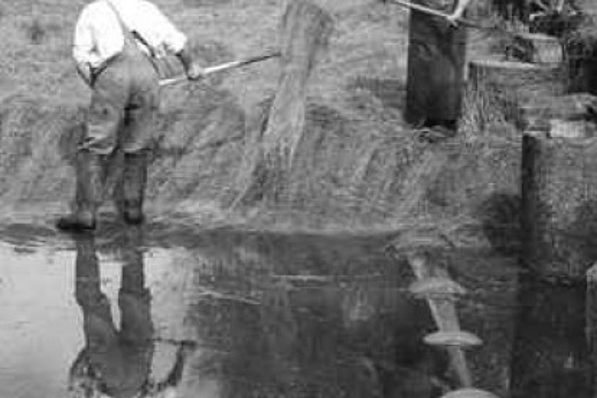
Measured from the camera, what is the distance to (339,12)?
16.4 m

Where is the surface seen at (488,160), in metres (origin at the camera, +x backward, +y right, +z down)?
(-12.08, 1.21, -0.24)

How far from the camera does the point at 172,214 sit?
470 inches

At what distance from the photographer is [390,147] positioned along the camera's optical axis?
1232 centimetres

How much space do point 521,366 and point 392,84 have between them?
448 cm

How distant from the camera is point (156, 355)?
9608 mm

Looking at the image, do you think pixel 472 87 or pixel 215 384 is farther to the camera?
pixel 472 87

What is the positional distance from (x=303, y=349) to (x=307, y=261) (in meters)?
1.49

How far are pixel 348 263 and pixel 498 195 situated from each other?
1.34 m

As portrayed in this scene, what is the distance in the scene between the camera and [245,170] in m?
12.1

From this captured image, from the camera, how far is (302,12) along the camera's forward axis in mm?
13741

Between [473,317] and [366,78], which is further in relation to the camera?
[366,78]

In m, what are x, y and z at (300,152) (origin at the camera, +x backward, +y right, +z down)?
(-12.30, 0.01, -0.30)

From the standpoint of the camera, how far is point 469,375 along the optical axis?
946cm

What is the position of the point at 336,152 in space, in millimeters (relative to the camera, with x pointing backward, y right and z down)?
(-12378, 250, -307)

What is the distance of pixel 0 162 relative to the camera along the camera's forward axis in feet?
40.5

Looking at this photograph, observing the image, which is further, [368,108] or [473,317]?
[368,108]

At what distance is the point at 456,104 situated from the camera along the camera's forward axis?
12428 mm

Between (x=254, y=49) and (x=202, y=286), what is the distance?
4301mm

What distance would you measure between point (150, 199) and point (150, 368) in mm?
2850

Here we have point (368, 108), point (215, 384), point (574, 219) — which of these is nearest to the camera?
point (215, 384)

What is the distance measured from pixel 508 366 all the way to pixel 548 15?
5079mm

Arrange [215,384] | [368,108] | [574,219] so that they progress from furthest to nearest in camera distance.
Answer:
[368,108] > [574,219] > [215,384]
